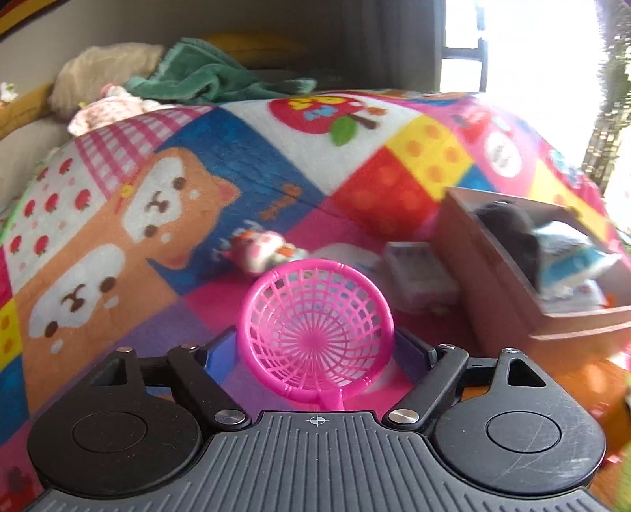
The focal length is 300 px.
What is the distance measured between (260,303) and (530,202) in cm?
34.4

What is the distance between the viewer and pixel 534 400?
0.06 metres

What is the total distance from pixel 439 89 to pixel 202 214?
646 mm

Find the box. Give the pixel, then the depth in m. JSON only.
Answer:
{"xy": [492, 276], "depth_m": 0.192}

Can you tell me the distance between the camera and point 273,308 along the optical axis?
5.58 inches

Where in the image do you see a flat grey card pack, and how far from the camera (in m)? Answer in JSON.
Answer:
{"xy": [417, 276], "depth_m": 0.255}

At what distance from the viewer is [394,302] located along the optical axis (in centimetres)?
24.4

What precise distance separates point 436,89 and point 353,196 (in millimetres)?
519

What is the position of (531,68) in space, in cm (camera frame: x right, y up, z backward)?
(172.9, 155.8, -152.1)

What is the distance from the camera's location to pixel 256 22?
0.71 meters

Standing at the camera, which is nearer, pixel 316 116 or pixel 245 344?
pixel 245 344

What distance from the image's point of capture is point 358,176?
330 millimetres

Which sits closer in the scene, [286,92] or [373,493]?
[373,493]

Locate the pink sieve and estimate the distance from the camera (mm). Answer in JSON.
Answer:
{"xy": [316, 331], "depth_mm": 137}

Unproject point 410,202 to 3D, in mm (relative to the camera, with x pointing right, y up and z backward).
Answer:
(110, 69, -335)

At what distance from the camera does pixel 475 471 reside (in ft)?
0.13

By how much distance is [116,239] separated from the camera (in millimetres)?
292

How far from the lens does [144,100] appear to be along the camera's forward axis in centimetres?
54.1

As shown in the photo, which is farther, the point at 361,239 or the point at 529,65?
the point at 529,65

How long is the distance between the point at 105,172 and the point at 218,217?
7.32 inches
